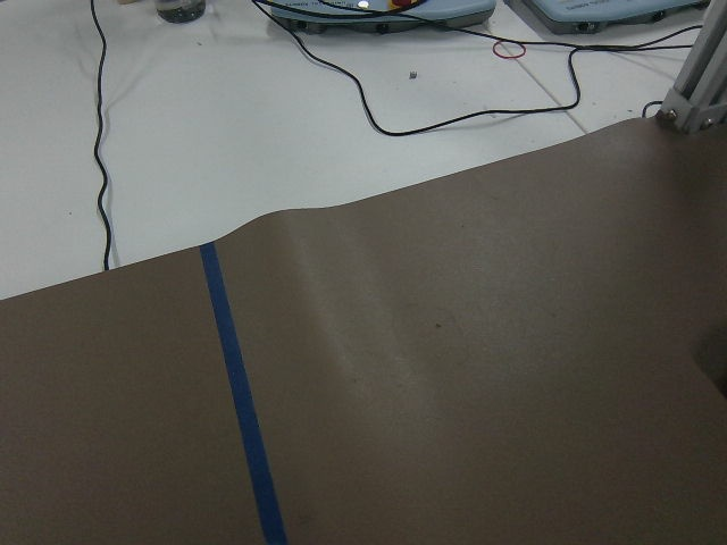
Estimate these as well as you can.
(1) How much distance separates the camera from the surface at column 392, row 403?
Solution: 29.1 cm
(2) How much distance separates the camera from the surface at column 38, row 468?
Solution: 27.6 cm
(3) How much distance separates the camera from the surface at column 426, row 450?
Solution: 27.5 cm
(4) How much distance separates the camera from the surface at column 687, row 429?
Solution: 27.7 cm
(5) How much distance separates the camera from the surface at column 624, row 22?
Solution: 70.7 cm
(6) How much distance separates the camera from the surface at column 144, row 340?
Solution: 32.0 cm
